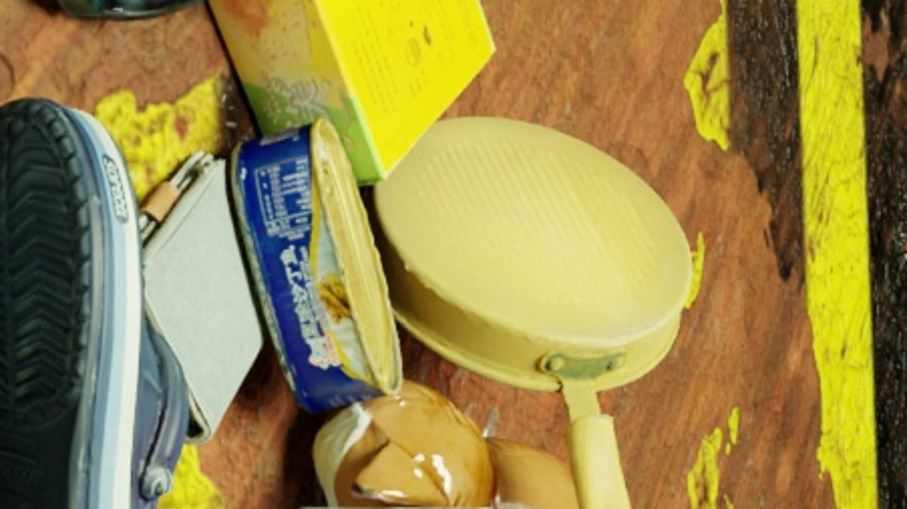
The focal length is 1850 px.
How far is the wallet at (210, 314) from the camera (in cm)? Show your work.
Endpoints: (162, 183), (214, 434)
Actual size ≈ 12.7 cm
Apparent size = sqrt((214 - 162)^2 + (434 - 183)^2) = 256 px
Distance from the camera = focal length * actual size / apparent size = 1850 * 12.7 / 256 = 91.8 cm
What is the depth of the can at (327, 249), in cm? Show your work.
Endpoints: (275, 134), (351, 404)
Actual size ≈ 14.5 cm
Apparent size = sqrt((351 - 275)^2 + (404 - 134)^2) = 280 px
Distance from the camera = focal length * actual size / apparent size = 1850 * 14.5 / 280 = 95.8 cm
